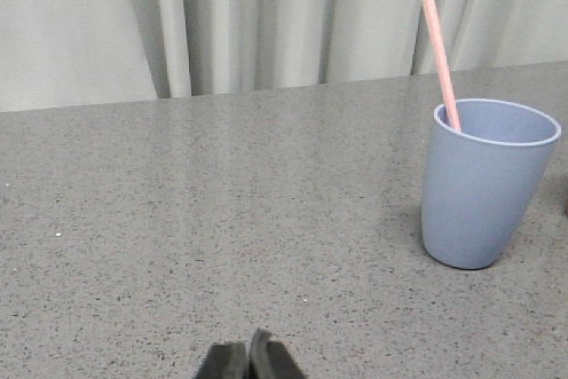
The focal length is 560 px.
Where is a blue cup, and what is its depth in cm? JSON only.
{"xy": [486, 168], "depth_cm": 35.4}
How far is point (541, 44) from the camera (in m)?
0.848
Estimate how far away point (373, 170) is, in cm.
54.4
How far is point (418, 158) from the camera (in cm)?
56.4
